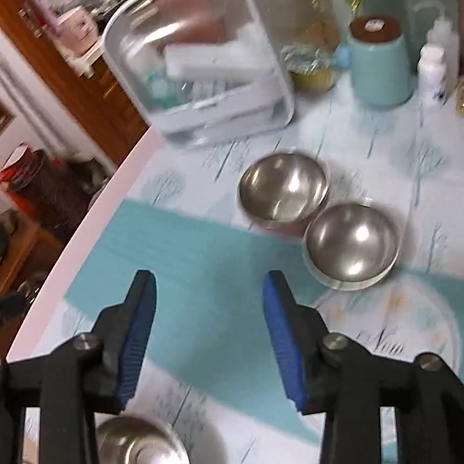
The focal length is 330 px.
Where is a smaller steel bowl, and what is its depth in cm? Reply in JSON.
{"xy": [283, 188], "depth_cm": 43.3}
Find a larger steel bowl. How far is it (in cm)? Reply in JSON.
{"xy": [352, 241], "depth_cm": 35.4}
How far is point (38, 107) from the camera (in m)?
1.376
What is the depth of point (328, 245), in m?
0.360
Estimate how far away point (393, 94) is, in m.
0.460
